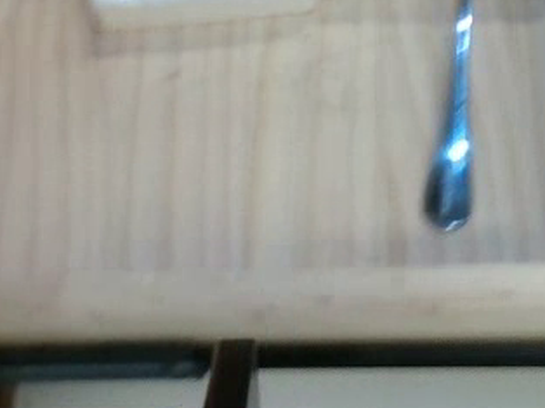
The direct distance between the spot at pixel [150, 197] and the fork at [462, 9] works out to 0.165m.
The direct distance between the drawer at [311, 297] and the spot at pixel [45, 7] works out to 0.242m.
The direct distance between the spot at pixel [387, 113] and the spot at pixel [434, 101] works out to 0.022m.
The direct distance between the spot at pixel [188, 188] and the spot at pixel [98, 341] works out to 0.103m.
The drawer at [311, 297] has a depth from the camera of 0.354m.
